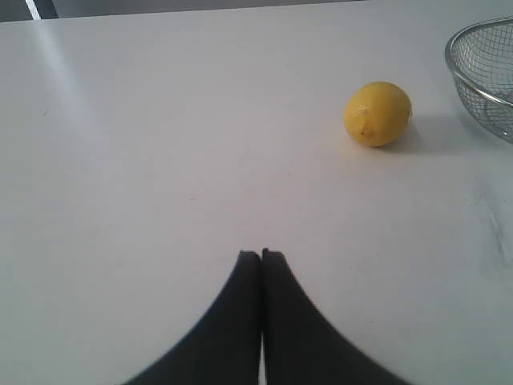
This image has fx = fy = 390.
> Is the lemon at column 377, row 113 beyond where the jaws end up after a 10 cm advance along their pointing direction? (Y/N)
Y
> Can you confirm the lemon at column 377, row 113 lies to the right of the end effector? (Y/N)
Y
